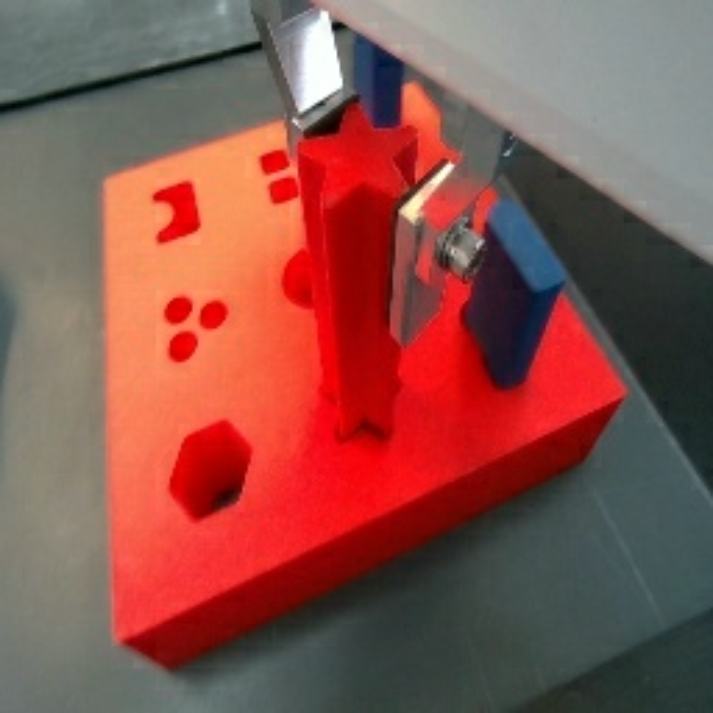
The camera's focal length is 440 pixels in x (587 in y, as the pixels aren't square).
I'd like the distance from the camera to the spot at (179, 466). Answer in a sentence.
From the viewpoint of this photo, the spot at (179, 466) is 19.5 cm away.
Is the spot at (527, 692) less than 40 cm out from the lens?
Yes.
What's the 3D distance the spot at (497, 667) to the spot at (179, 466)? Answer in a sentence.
The Euclidean distance from the spot at (497, 667) to the spot at (179, 466) measures 15.8 cm.
